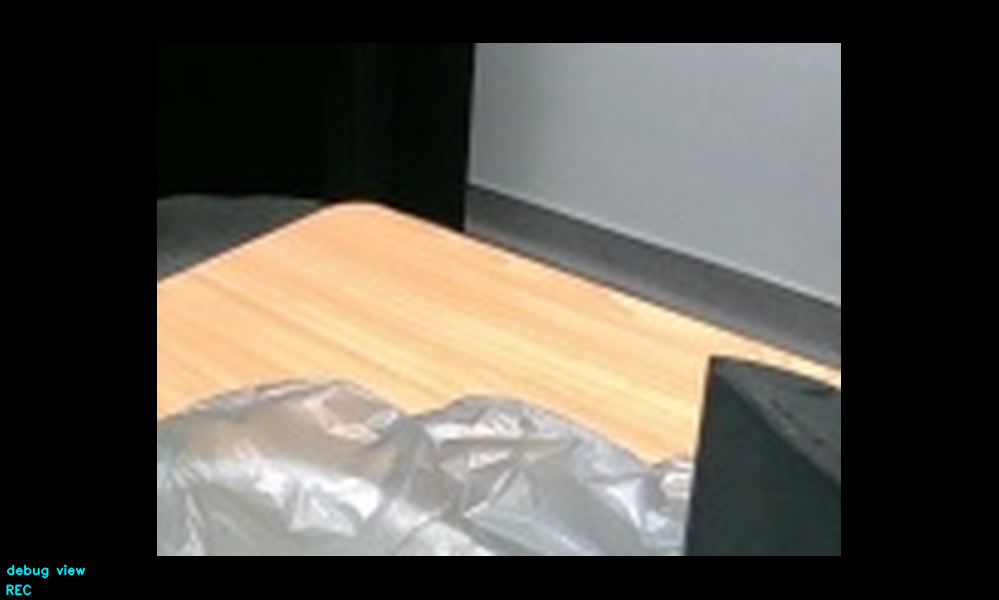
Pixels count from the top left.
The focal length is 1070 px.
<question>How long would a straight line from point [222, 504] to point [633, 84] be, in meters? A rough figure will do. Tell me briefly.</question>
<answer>It comes to 1.5 metres.</answer>
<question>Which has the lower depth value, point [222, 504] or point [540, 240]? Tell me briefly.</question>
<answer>point [222, 504]</answer>
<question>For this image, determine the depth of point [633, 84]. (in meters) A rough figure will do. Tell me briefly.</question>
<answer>That's 1.7 metres.</answer>
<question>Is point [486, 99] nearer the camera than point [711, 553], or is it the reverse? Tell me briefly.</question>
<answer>Going with point [711, 553].</answer>
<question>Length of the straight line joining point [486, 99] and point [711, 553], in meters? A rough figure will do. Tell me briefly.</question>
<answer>The distance is about 1.7 metres.</answer>
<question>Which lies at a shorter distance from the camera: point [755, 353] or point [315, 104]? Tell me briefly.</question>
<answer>Point [755, 353] sits closer.</answer>
